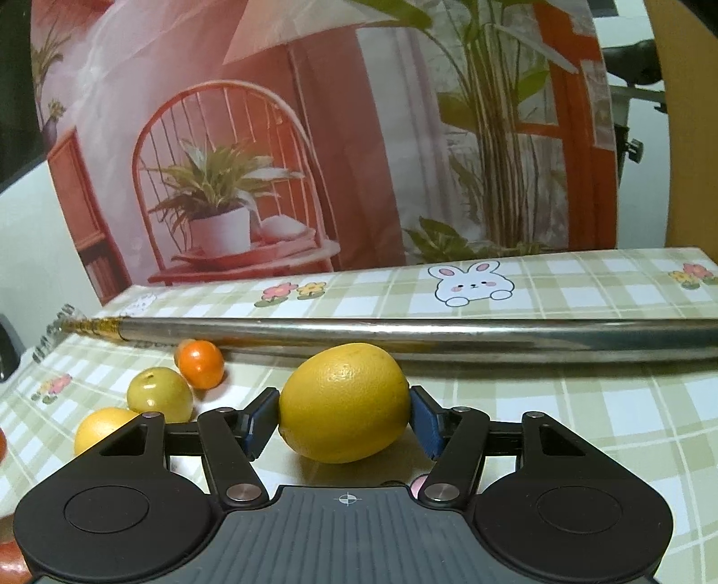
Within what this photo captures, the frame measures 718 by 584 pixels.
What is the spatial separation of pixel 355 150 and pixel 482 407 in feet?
1.458

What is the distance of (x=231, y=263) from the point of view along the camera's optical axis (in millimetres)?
643

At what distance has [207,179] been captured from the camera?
0.562 m

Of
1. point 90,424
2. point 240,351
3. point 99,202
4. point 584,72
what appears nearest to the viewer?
point 90,424

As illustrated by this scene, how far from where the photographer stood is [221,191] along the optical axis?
0.570 m

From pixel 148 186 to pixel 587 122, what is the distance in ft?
2.680

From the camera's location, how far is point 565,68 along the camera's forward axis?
0.360 m

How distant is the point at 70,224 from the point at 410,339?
37.74 inches

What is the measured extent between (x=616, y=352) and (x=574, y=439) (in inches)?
5.06

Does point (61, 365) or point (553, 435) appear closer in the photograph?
point (553, 435)

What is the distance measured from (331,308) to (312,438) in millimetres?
198

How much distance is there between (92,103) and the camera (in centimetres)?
49.2

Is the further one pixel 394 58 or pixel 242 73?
pixel 242 73

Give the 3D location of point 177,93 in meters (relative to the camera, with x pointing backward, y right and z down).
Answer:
(-0.479, -0.327, -0.375)

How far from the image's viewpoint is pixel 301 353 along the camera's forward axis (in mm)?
235

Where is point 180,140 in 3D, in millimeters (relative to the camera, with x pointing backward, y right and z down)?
(-526, -330, -292)

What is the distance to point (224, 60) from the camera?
1.452ft

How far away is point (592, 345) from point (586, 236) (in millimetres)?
417

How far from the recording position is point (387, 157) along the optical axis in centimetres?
50.0

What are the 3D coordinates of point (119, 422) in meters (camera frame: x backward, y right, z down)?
(-0.140, -0.130, 0.069)

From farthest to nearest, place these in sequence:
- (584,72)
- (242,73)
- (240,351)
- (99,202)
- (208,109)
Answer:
1. (99,202)
2. (208,109)
3. (242,73)
4. (584,72)
5. (240,351)

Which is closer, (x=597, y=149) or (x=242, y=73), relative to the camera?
(x=597, y=149)

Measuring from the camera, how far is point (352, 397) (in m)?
0.116
